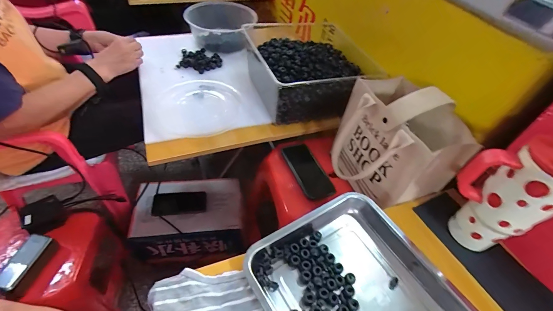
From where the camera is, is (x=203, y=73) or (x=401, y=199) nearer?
(x=401, y=199)

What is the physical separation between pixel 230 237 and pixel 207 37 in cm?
67.3

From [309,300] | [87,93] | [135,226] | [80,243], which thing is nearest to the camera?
[309,300]

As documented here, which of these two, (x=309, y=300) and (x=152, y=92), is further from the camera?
(x=152, y=92)

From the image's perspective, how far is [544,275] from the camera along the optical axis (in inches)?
23.15

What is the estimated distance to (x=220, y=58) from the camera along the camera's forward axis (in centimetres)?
88.1

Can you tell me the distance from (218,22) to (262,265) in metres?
0.912

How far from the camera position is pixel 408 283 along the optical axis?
0.470 m

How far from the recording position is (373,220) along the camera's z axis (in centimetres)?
49.9

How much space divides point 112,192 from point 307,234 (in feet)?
2.199

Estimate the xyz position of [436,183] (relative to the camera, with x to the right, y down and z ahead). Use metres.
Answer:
(0.320, 0.056, 0.552)

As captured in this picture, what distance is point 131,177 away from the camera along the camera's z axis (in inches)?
46.50

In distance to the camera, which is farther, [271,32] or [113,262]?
[271,32]

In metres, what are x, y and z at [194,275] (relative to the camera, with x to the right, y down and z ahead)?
(-0.123, 0.181, 0.418)

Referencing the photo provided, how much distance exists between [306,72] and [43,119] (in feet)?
1.927

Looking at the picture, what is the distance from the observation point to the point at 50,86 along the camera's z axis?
0.621 metres

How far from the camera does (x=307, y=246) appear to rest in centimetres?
45.2

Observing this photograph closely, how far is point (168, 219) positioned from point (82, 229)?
21.8cm

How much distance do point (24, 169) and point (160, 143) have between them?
355 mm

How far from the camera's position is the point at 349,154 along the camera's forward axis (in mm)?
652

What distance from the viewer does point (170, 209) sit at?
875 mm

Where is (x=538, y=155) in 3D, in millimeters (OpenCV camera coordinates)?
(358, 0, 378)

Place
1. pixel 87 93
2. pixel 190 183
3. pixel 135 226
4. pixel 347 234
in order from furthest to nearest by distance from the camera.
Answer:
pixel 190 183, pixel 135 226, pixel 87 93, pixel 347 234
